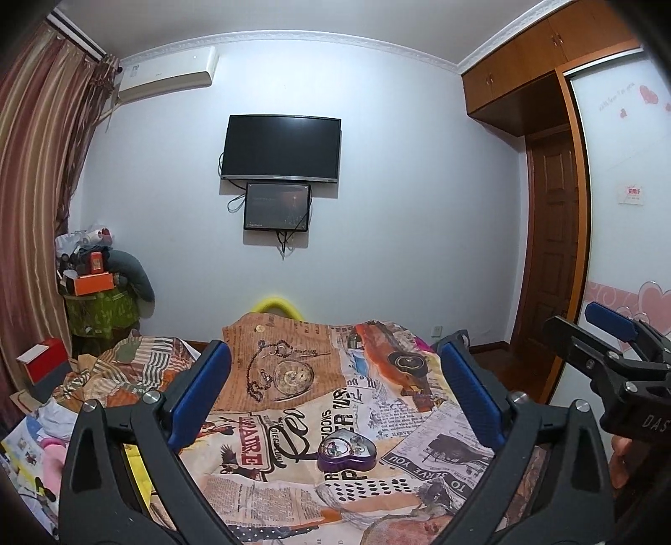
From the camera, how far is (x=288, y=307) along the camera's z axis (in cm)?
161.6

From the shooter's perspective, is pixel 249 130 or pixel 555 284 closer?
pixel 249 130

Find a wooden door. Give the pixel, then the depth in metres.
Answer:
(550, 252), 1.541 metres

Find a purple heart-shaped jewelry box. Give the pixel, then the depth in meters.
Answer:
(346, 451), 0.371 meters

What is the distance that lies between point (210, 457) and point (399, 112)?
79.91 inches

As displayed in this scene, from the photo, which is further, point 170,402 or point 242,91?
point 242,91

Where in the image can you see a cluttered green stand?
(101, 302)

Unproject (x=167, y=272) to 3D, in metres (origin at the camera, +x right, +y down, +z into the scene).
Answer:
(-1.122, 0.018, 1.463)

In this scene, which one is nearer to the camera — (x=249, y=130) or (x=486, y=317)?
(x=249, y=130)

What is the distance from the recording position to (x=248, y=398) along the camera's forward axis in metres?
0.650

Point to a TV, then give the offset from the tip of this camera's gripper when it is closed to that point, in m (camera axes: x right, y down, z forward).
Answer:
(281, 147), offset (-0.328, -0.778, 1.285)

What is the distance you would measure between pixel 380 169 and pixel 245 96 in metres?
1.060

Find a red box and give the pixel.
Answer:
(42, 361)

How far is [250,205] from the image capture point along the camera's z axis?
1440 mm

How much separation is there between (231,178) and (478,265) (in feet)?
6.238

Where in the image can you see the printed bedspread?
[294,403]

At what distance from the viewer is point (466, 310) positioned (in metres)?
1.894

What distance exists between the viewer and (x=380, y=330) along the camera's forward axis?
3.369 feet

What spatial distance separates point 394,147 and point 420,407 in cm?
159.1

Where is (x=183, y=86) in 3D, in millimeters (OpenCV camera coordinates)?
(-1096, -1323, 1253)

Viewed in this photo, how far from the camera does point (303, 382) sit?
72.9 cm

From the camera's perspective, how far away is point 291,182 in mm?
1478

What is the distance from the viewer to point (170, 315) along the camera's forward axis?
1.508 meters
